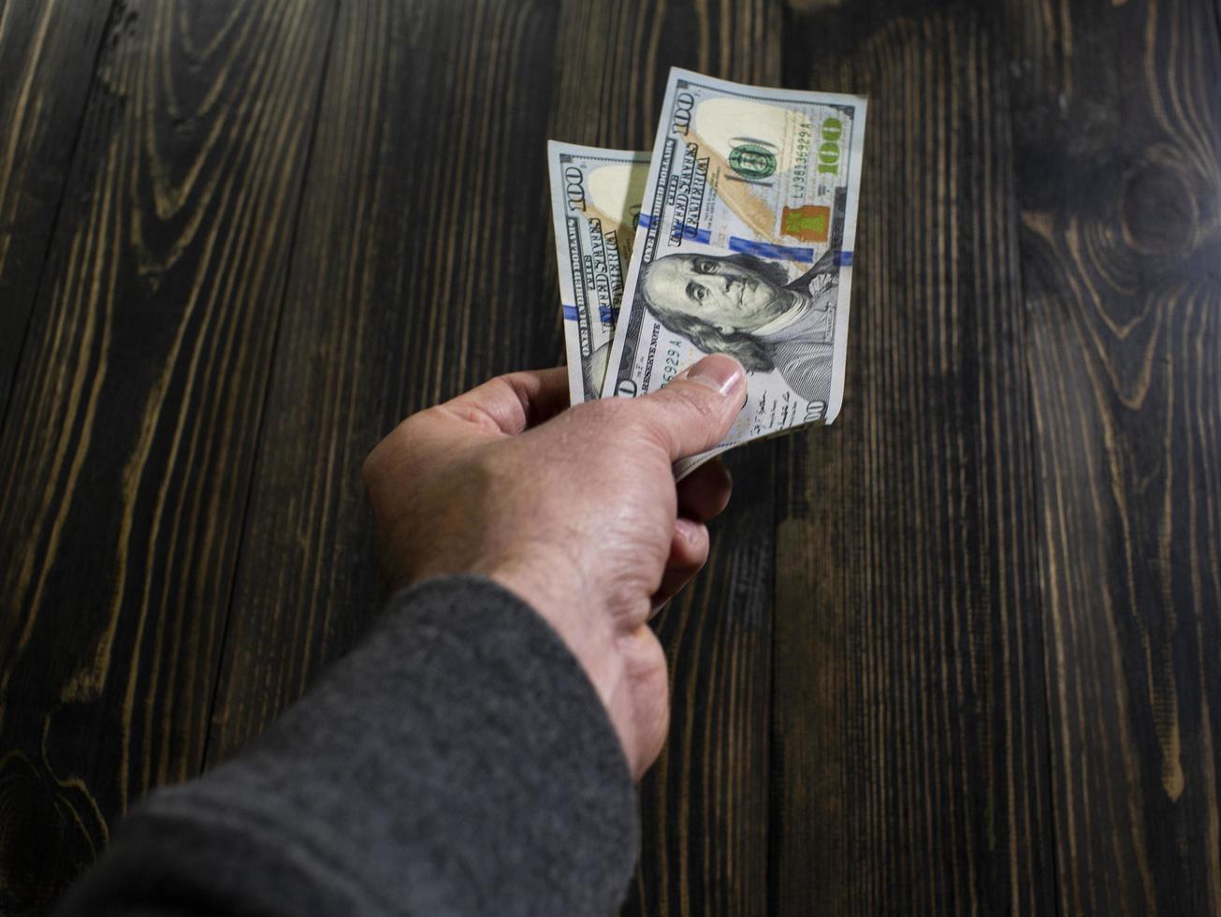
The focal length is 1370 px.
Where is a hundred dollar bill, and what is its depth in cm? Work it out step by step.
Position in the image: (745, 248)
Edge pixels: (723, 449), (763, 91)
Span in pixels = sqrt((763 - 723)^2 + (449 - 91)^2) = 360 px
Physical span ≈ 11.5 cm
Distance = focal length * physical span / span in pixels = 1370 * 11.5 / 360 = 43.8 cm
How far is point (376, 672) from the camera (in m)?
0.264
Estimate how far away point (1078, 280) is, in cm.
48.8
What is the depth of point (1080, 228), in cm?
49.6
